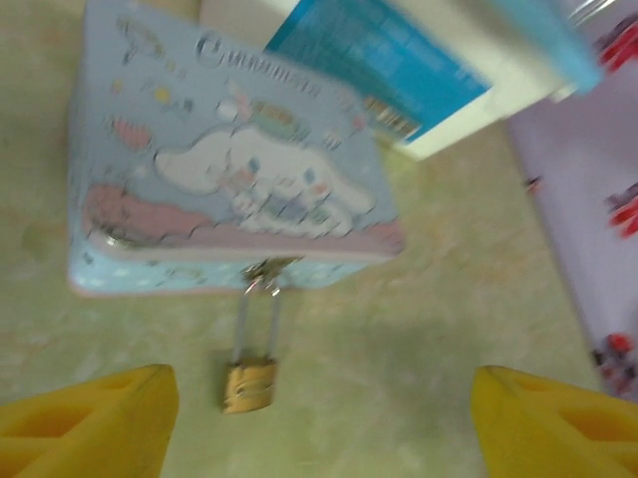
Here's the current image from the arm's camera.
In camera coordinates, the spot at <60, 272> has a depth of 0.190 metres.
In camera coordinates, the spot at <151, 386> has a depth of 0.082 metres.
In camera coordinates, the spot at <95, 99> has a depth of 0.154 metres.
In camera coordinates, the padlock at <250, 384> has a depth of 0.208 metres.
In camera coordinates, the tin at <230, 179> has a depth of 0.181 metres.
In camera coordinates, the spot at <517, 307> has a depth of 0.473 metres.
